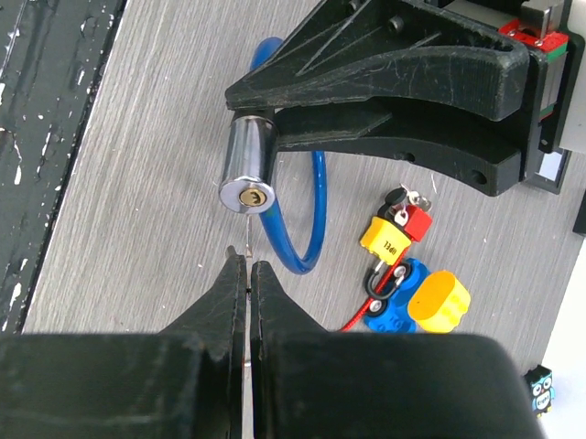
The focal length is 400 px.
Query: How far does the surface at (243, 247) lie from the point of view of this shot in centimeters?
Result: 38.4 cm
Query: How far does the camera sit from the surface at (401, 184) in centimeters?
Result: 46.3 cm
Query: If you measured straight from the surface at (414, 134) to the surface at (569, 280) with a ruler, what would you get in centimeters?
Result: 61.0 cm
